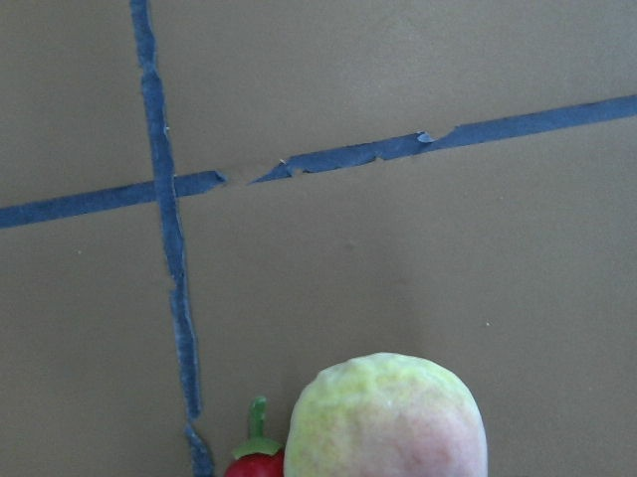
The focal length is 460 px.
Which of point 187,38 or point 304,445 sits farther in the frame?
point 187,38

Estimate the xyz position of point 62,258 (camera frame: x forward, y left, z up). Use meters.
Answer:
(0.213, 0.120, -0.010)

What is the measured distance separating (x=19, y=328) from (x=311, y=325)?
0.438 feet

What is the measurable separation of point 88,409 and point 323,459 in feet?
0.403

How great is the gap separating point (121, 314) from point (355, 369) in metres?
0.114

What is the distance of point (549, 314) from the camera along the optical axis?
20.6 centimetres

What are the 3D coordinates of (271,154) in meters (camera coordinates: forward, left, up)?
(0.218, 0.023, 0.039)

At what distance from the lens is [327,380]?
161 mm

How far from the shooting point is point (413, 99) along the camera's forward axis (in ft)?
0.722

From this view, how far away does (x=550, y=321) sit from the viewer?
0.205 m

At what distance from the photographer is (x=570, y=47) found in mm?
222

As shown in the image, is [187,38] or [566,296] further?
[187,38]

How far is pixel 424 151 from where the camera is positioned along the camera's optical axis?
21.7 centimetres

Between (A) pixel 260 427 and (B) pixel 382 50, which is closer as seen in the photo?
(A) pixel 260 427

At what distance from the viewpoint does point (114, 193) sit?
0.217m

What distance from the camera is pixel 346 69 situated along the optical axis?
0.223m

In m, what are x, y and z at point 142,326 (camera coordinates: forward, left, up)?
(0.209, 0.080, -0.041)

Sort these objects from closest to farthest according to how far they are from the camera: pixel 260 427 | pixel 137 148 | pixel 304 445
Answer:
pixel 304 445
pixel 260 427
pixel 137 148

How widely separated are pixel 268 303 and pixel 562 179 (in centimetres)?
14.8

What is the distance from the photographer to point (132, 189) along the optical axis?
0.712ft

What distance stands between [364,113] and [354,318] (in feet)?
0.317

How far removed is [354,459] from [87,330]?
139mm

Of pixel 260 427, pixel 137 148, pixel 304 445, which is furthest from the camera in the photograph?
pixel 137 148
